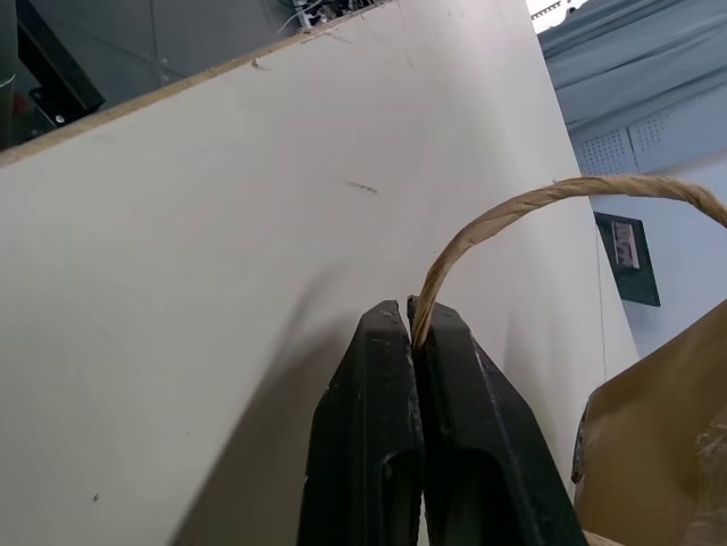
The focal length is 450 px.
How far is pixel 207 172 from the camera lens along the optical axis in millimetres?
90

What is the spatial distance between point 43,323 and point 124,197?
2.4 cm

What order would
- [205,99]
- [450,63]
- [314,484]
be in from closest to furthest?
[314,484] → [205,99] → [450,63]

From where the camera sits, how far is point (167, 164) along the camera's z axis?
0.082m

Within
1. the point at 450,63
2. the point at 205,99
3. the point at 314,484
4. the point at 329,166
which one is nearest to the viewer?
the point at 314,484

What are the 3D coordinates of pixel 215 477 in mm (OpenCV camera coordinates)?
(-25, 36, 79)

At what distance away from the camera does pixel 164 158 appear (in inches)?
3.24

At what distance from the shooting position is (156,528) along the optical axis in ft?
0.231

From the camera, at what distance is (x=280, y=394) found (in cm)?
9.5

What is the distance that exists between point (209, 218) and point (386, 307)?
39 millimetres

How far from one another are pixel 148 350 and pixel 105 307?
0.010 meters

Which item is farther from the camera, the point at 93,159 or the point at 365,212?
the point at 365,212

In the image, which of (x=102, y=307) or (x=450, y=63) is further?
(x=450, y=63)

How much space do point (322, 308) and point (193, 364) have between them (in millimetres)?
37

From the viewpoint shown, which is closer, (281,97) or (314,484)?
(314,484)

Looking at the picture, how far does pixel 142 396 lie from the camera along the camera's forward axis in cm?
7.3

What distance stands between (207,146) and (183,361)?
0.140 feet

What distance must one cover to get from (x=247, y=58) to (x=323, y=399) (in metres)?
0.080

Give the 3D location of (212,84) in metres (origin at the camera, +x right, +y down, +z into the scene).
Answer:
(-0.030, -0.039, 0.094)

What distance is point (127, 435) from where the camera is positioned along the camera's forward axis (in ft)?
0.232

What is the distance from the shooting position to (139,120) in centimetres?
7.9

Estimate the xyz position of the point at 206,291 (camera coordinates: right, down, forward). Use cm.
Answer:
(-2.9, 0.4, 8.6)

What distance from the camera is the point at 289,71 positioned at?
0.383 feet
